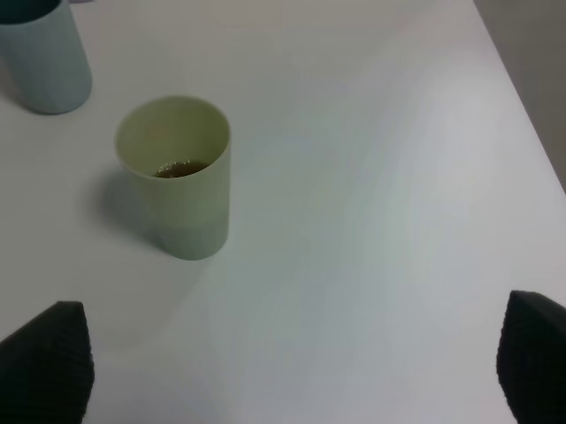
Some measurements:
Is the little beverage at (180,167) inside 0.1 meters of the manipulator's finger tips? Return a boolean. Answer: false
